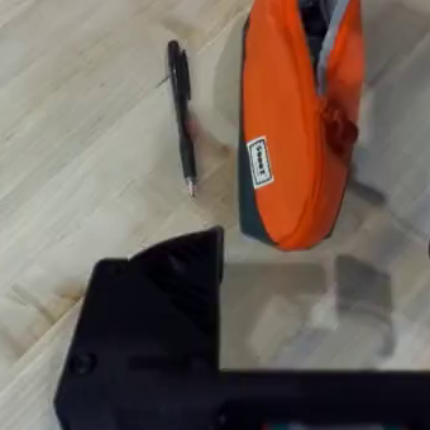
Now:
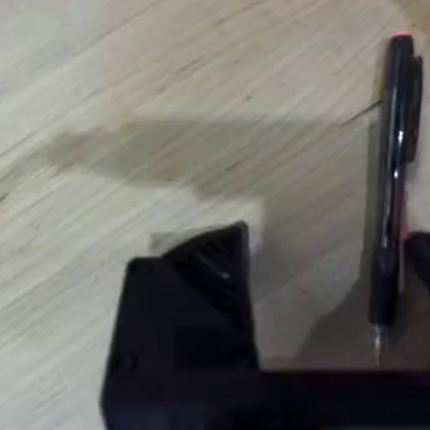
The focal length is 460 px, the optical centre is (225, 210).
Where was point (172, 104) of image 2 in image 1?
[63, 94]
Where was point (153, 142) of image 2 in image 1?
[56, 114]
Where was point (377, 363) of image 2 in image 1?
[194, 201]
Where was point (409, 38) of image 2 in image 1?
[176, 43]
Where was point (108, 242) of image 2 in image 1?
[40, 167]
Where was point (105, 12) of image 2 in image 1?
[22, 58]
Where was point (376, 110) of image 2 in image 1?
[169, 79]
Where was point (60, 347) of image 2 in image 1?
[21, 225]
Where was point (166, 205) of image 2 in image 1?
[68, 143]
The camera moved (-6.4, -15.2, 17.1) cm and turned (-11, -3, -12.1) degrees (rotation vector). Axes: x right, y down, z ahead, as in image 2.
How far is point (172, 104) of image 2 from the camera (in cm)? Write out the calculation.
Match in image 1: (63, 94)
Lens distortion: small
Corrected for the turn = (63, 94) rotated by (11, 3, 12.1) degrees = (117, -35)
Disparity in y = -35 - 104 = -139 px
Pixels from centre = -35 - 210 = -245 px
Depth = (focal length × move down - pixels from centre × move ahead) / disparity = (460 × (-15.2) - (-245) × 17.1) / (-139) = (-6992 - (-4189.5)) / (-139) = -2802.5 / (-139) = 20.2 cm
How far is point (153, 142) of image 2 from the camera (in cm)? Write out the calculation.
Match in image 1: (56, 114)
Lens distortion: small
Corrected for the turn = (56, 114) rotated by (11, 3, 12.1) degrees = (107, -14)
Disparity in y = -14 - 142 = -156 px
Pixels from centre = -14 - 210 = -224 px
Depth = (focal length × move down - pixels from centre × move ahead) / disparity = (460 × (-15.2) - (-224) × 17.1) / (-156) = (-6992 - (-3830.4)) / (-156) = -3161.6 / (-156) = 20.3 cm
